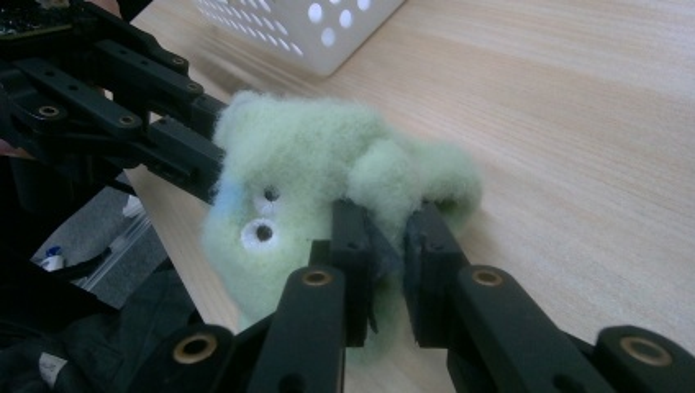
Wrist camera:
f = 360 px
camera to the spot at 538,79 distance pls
155 mm
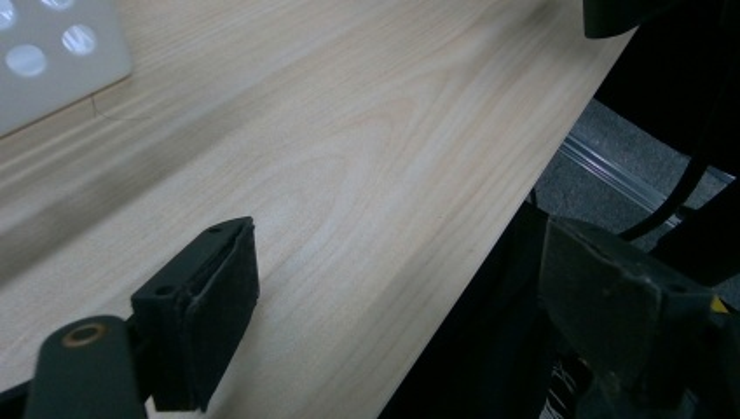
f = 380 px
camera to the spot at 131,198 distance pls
115 mm
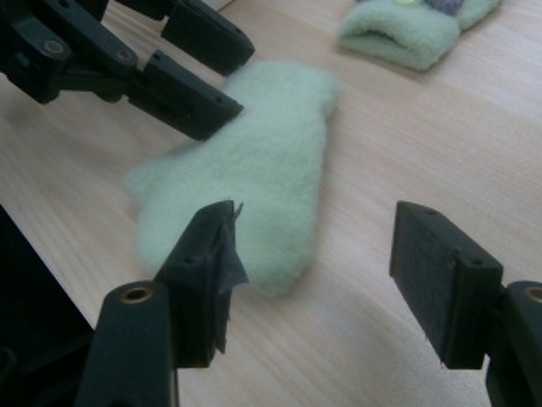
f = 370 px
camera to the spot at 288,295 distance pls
139 mm
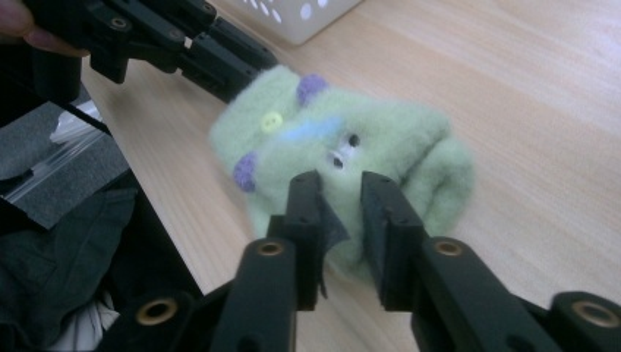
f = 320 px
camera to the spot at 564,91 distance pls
162 mm
